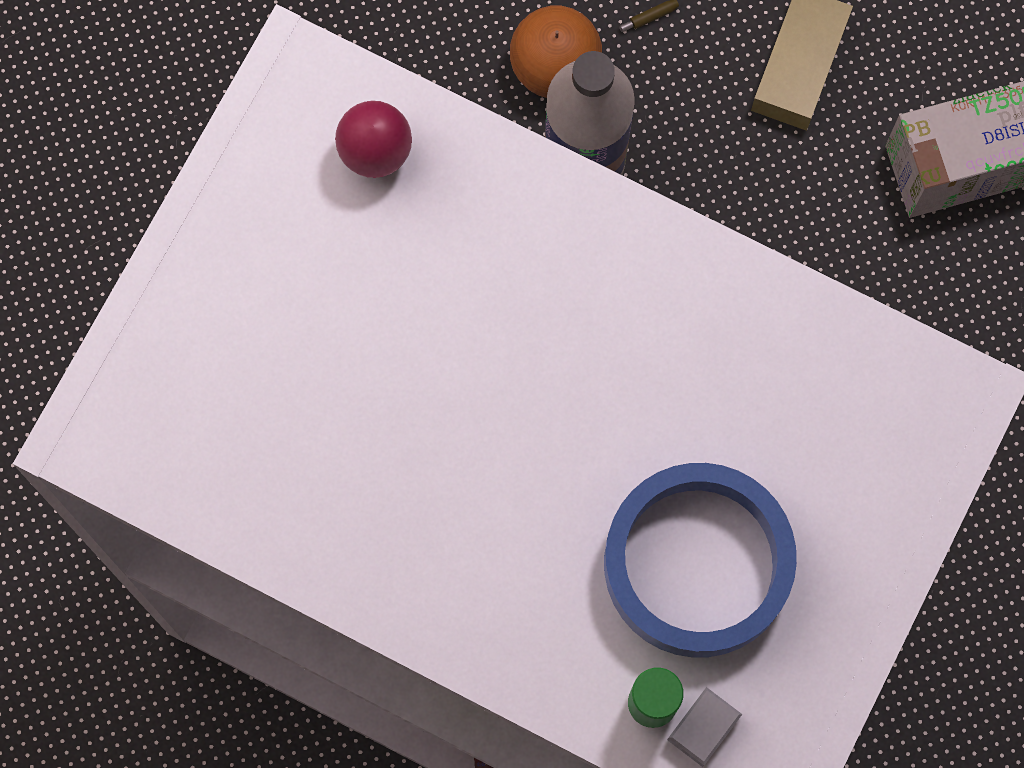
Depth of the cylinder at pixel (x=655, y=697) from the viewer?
125 centimeters
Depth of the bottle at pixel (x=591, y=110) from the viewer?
186 centimeters
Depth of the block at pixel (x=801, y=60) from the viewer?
201 centimeters
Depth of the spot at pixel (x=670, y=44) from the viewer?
204 centimeters
